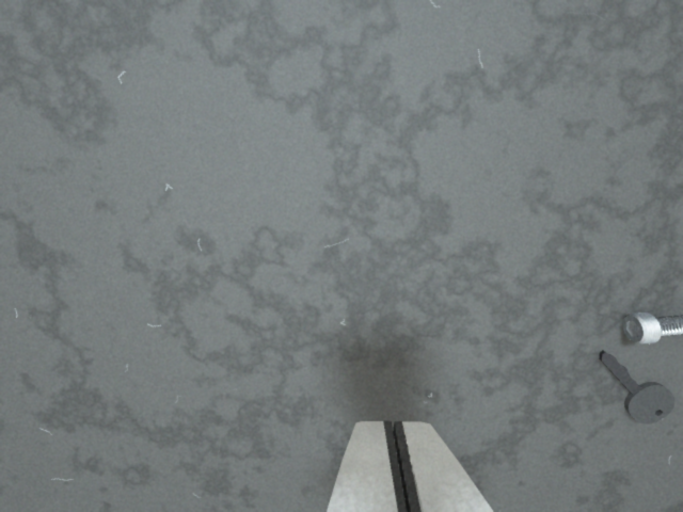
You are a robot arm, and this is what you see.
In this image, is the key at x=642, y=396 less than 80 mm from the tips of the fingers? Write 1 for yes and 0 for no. 0
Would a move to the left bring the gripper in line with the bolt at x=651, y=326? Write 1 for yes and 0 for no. 0
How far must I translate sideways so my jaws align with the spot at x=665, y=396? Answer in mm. 166 mm right
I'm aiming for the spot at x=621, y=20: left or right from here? right
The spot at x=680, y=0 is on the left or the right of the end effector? right
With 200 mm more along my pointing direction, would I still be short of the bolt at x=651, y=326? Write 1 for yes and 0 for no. 0
